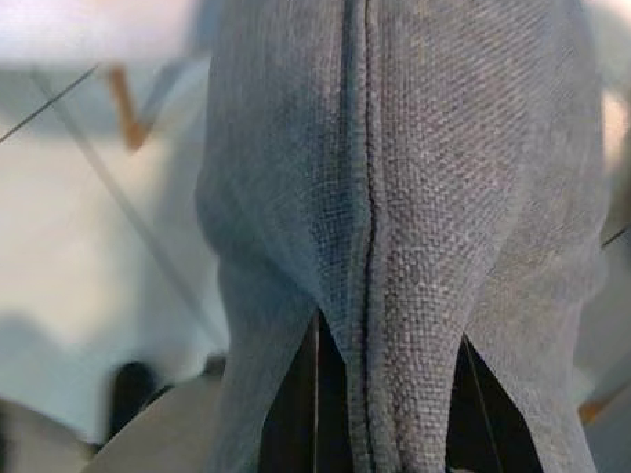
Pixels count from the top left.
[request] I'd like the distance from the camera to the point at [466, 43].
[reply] Along the camera's viewing axis, the point at [466, 43] is 9.0 cm out.
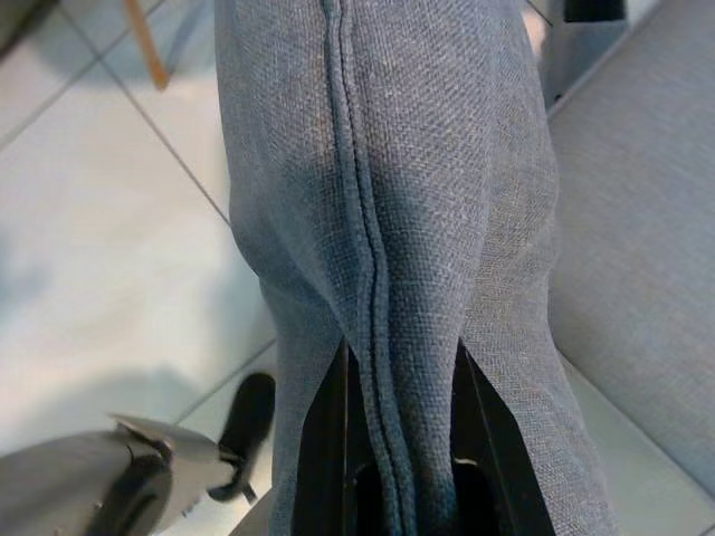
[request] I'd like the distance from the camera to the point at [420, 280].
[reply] Along the camera's viewing axis, the point at [420, 280] is 7.0 cm out.
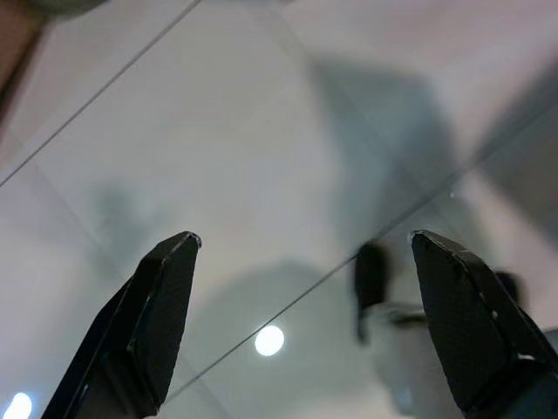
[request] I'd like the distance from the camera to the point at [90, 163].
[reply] Along the camera's viewing axis, the point at [90, 163] is 74.3 cm out.
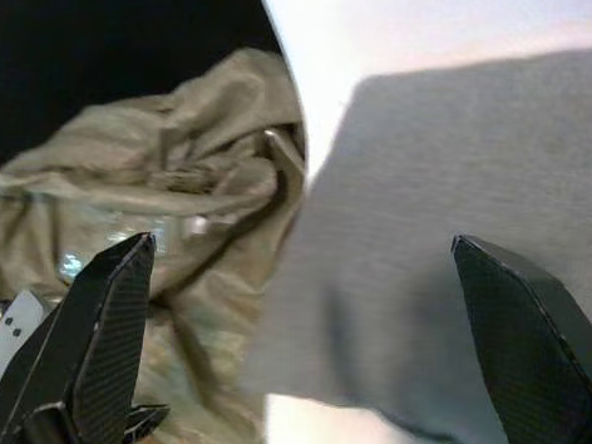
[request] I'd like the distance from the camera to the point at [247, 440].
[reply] Along the camera's viewing axis, the point at [247, 440] is 66.8 cm out.
